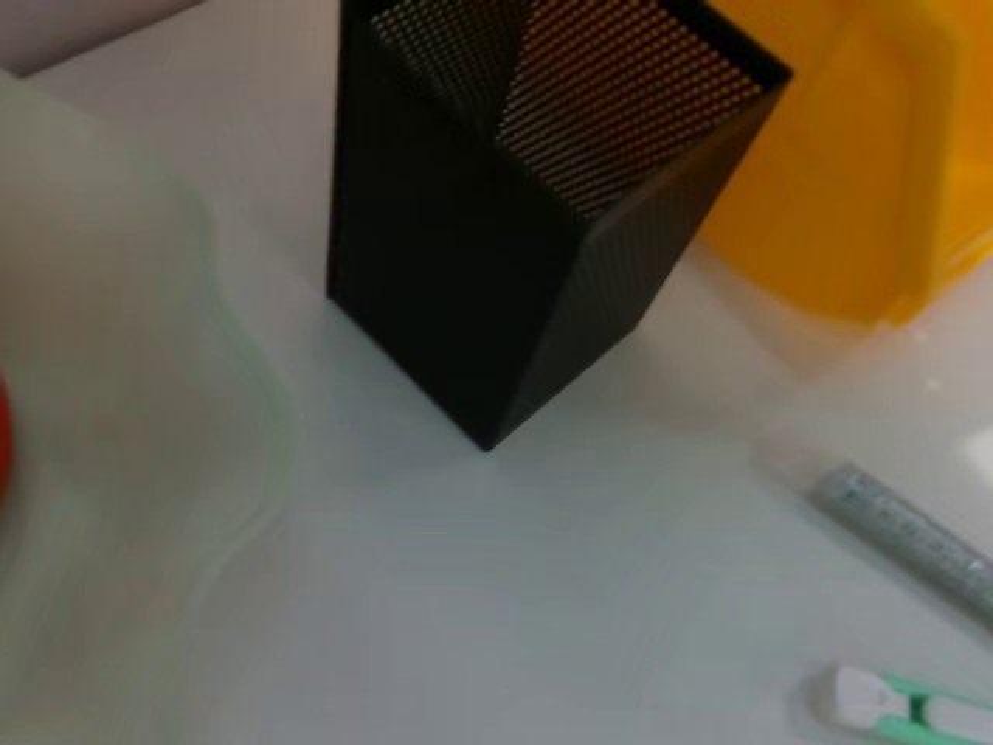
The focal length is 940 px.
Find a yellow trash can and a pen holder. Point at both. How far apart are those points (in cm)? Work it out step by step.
Yellow trash can: pixel (857, 208), depth: about 25.8 cm
Pen holder: pixel (539, 151), depth: about 26.3 cm
Difference in the image plane: about 8.8 cm
Depth difference = 26.3 - 25.8 = 0.5 cm
Straight-line distance = sqrt(difference in the image plane^2 + depth difference^2) = sqrt(8.8^2 + 0.5^2) = 8.8 cm
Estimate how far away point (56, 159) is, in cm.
24.1
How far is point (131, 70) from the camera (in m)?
0.311
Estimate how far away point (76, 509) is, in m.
0.238
